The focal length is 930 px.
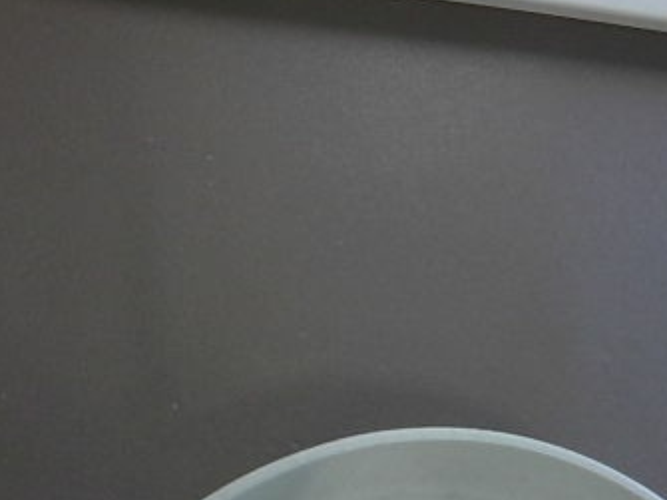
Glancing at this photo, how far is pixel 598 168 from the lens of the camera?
10.42 inches

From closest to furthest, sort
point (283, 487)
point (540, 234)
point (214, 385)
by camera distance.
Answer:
1. point (283, 487)
2. point (214, 385)
3. point (540, 234)

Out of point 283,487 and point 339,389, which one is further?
point 339,389

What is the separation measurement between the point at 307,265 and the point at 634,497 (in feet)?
0.319

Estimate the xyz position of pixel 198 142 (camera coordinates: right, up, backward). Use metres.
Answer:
(-0.034, 0.027, -0.239)

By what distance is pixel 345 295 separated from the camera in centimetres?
23.8

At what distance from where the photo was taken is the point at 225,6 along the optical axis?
25.1 centimetres

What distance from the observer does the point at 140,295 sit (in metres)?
0.226

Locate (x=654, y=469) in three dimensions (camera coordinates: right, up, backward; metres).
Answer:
(0.087, -0.059, -0.245)

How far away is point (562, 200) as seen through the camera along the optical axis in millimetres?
259

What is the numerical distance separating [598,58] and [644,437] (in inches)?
4.37

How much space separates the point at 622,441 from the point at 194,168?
0.441 ft

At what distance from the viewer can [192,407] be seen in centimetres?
22.2

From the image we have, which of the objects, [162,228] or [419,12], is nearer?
[162,228]

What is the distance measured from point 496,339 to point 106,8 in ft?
0.434

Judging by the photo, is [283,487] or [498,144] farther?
[498,144]

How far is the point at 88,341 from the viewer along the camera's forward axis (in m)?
0.220

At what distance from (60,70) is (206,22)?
0.129 feet

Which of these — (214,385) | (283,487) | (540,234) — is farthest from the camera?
(540,234)

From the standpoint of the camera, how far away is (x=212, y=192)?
237 millimetres

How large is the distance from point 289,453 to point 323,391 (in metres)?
0.017

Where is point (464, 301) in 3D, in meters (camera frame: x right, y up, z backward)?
(0.035, -0.014, -0.245)

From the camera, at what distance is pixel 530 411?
24.1 cm
